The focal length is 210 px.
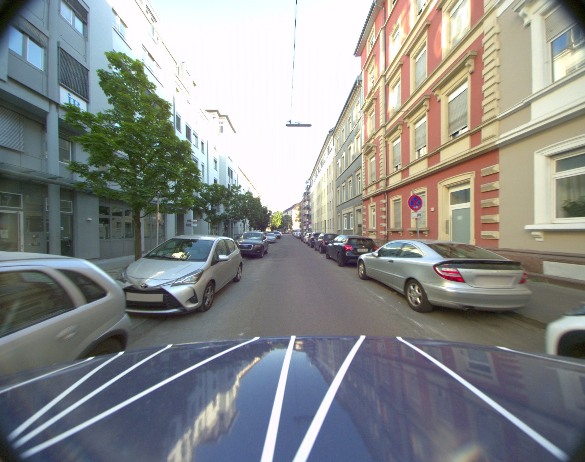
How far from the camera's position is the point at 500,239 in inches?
257

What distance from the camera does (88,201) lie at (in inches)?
405

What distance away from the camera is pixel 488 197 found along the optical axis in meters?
6.87

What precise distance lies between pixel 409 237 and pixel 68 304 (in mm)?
12775

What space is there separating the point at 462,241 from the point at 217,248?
9236mm

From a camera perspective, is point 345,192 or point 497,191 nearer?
point 497,191

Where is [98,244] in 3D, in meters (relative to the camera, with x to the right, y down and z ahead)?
(-10.33, 0.61, 10.88)

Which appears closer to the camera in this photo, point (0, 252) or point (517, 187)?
point (517, 187)

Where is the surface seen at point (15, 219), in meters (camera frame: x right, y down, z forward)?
(-12.30, -0.60, 9.07)

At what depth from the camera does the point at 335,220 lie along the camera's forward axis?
2836 centimetres

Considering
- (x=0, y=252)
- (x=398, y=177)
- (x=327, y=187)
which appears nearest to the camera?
(x=0, y=252)

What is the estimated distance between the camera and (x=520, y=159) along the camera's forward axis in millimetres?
5936

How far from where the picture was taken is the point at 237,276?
21.5 ft

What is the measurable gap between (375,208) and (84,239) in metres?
17.2

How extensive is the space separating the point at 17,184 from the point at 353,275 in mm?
13149

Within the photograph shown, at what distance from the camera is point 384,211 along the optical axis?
13.9m

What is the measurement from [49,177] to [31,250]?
9.64 ft

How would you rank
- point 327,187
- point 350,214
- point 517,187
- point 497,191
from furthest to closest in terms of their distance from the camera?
point 327,187, point 350,214, point 497,191, point 517,187

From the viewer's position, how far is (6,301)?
1445 mm

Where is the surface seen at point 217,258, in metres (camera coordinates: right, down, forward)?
(-1.89, 0.63, 5.06)

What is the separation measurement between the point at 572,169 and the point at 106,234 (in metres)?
18.8

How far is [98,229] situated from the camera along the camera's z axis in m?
10.8

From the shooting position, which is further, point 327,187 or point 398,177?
point 327,187
